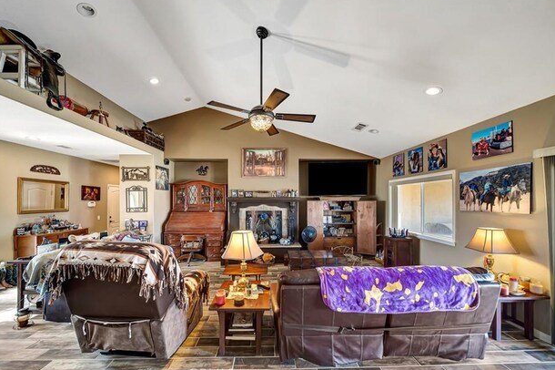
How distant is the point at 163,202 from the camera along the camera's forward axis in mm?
6326

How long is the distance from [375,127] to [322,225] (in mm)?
2896

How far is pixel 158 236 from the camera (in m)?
6.09

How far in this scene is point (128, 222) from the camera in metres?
5.65

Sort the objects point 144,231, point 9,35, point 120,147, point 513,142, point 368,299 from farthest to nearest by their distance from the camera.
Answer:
point 144,231 → point 120,147 → point 513,142 → point 9,35 → point 368,299

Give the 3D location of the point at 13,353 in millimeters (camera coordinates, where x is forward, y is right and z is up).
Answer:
(2404, -2674, -1697)

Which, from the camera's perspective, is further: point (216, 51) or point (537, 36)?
point (216, 51)

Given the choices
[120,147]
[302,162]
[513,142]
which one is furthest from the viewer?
[302,162]

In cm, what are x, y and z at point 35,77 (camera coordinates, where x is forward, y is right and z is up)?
(276, -277, 123)

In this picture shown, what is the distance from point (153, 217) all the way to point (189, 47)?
3921mm

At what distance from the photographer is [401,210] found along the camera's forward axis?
598 centimetres

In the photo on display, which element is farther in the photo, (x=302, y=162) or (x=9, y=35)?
(x=302, y=162)

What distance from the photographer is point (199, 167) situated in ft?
23.9

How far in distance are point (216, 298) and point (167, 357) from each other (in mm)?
662

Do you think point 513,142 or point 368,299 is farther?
point 513,142

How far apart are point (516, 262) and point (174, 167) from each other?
7.38 meters

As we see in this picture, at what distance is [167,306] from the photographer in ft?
7.39

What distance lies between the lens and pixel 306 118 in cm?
311

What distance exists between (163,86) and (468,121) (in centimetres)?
525

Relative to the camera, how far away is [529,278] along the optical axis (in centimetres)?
286

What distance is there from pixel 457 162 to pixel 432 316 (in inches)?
114

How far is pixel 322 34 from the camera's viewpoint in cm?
265

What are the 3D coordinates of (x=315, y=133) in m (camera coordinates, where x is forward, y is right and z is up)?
(6.07, 0.93, 1.27)
